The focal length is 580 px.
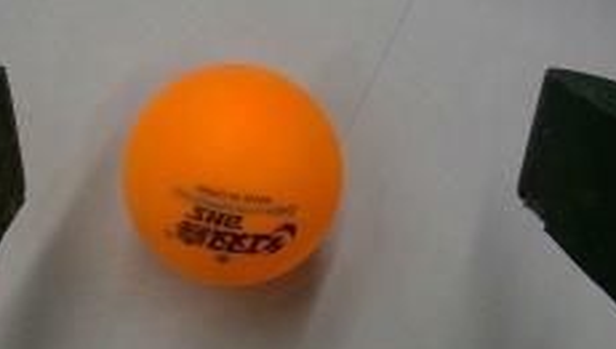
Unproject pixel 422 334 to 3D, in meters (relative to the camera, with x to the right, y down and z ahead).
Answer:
(0.024, 0.034, 0.128)

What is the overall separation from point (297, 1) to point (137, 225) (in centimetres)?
8.2

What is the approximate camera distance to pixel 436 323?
0.423 ft

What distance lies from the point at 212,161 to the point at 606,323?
0.332ft

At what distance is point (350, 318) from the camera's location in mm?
125

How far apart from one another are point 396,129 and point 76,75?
0.078 metres

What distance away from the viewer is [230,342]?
4.59 inches

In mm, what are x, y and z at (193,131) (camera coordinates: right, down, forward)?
(-18, -7, 91)

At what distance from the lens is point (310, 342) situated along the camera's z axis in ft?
0.396

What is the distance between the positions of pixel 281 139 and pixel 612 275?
1.98 inches

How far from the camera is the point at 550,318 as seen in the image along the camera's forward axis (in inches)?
5.36

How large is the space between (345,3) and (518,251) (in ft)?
0.247

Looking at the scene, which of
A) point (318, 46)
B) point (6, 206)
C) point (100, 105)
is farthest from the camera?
point (318, 46)

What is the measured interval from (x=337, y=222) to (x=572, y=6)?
0.100 meters

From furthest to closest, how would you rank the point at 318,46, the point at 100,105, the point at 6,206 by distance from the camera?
the point at 318,46
the point at 100,105
the point at 6,206

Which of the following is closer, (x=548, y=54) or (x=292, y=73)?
(x=292, y=73)

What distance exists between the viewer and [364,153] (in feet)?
0.459

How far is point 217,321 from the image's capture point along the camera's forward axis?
0.386ft

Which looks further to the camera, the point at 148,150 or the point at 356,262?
the point at 356,262

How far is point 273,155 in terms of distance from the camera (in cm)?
9.2

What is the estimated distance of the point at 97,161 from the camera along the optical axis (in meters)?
0.123

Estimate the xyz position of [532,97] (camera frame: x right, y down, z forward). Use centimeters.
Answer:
(5.8, -2.0, 15.8)

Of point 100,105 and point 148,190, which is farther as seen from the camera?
point 100,105
